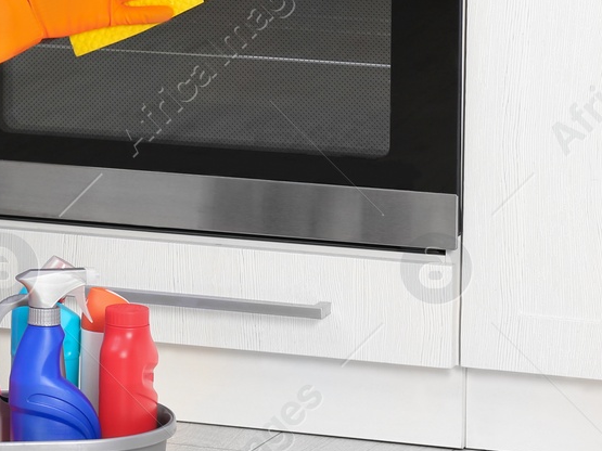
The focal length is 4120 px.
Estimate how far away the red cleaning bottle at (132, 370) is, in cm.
400.2
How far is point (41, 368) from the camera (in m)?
3.969
